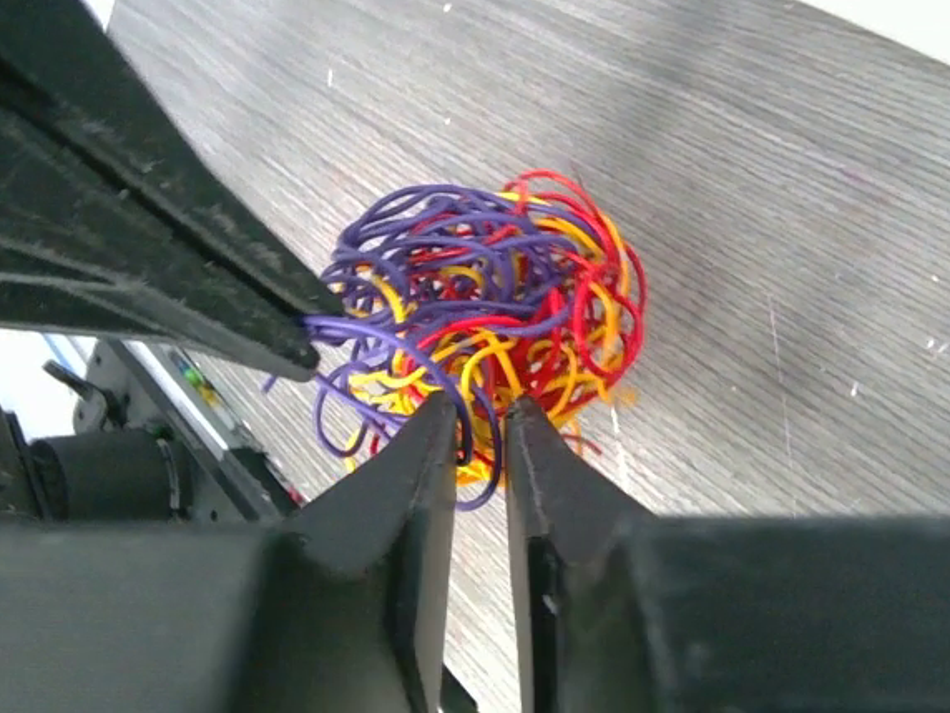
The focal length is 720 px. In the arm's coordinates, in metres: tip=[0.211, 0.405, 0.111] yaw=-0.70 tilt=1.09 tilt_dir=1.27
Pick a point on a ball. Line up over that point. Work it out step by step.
Ball: at (504, 298)
Where the gripper would land: (666, 400)
Error right in the image ~ 0.001 m
Error up in the image ~ 0.024 m
Image right, in the arm's axes = (cos(yaw), sin(yaw)) = (cos(-0.70), sin(-0.70)) = (0.765, -0.644)
Image up, in the arm's axes = (-sin(yaw), cos(yaw)) = (0.644, 0.765)
Move = error right * image right + error up * image up = 0.001 * (0.765, -0.644) + 0.024 * (0.644, 0.765) = (0.016, 0.018) m
Target = tip + move = (0.211, 0.405) + (0.016, 0.018) = (0.227, 0.423) m
Length of the move = sqrt(0.016**2 + 0.018**2) = 0.024 m
Lined up before the move (within 0.02 m)? 0.024 >= 0.02, so no
